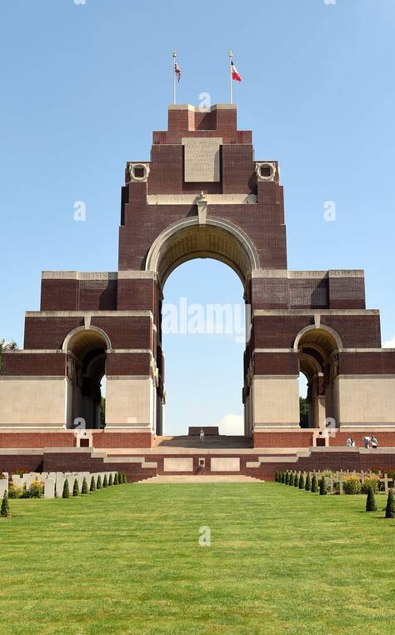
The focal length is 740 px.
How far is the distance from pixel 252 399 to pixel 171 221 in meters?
13.9

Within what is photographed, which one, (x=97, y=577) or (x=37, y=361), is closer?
(x=97, y=577)

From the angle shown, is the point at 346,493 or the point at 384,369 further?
the point at 384,369

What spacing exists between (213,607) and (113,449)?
3849cm

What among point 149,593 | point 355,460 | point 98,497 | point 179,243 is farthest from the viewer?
point 179,243

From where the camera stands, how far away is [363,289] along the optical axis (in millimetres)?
48585

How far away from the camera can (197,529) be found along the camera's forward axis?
527 inches

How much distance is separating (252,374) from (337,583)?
1548 inches

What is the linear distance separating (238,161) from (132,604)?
48613 millimetres

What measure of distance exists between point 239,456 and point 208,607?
35100mm

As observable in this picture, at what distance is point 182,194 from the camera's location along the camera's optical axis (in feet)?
175

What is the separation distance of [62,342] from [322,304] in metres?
17.0

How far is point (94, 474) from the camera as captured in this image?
32002mm

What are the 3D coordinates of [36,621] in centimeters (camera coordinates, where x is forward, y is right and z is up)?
(674, -149, -281)

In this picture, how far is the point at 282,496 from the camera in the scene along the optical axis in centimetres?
2285

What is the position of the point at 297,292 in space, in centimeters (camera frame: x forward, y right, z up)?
(4947, 664, 162)

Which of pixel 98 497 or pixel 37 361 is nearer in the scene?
pixel 98 497

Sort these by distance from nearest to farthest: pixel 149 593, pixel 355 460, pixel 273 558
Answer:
pixel 149 593, pixel 273 558, pixel 355 460

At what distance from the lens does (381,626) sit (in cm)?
645

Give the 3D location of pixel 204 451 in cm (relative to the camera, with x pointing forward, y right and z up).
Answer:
(4297, 42, -782)

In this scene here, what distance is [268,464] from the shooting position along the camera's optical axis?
130 ft

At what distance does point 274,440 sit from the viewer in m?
45.8

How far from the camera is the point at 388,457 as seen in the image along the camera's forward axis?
40781 mm
